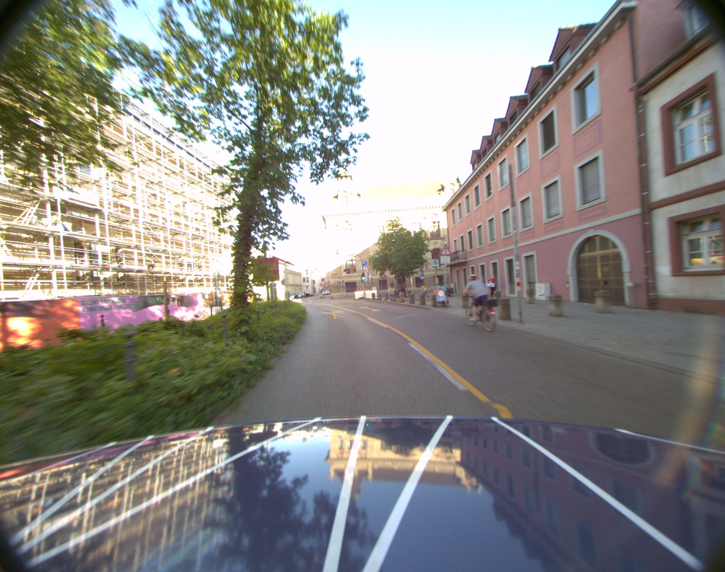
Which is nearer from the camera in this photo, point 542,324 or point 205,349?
point 205,349

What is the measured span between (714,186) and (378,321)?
11.3m

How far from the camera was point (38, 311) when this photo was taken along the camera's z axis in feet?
33.7

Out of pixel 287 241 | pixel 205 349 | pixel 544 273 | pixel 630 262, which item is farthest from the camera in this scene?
pixel 544 273

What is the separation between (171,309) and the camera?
17.1 m

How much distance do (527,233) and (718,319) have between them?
996cm

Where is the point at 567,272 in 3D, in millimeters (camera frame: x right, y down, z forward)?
(10417, -822, 13045)

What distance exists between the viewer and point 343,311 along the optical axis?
703 inches

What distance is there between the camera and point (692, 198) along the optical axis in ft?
25.0

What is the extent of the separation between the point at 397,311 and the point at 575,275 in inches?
362

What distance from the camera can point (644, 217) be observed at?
9032mm

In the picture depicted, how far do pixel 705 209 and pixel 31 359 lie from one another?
17.0 m

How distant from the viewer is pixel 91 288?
60.9 feet

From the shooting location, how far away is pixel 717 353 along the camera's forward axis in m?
5.02

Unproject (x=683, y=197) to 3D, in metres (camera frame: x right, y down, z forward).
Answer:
(10.00, -2.86, 7.97)

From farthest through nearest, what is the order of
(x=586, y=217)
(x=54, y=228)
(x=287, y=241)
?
(x=54, y=228)
(x=586, y=217)
(x=287, y=241)

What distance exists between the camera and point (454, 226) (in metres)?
30.4

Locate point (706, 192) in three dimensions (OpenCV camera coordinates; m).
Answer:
(9.81, -2.76, 7.29)

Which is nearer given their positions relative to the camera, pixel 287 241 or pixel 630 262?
pixel 287 241

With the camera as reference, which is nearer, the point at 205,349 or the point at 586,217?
the point at 205,349

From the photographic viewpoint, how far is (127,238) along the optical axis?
70.7 ft

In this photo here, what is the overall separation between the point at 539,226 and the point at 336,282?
111 feet

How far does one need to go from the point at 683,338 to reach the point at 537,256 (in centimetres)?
1020
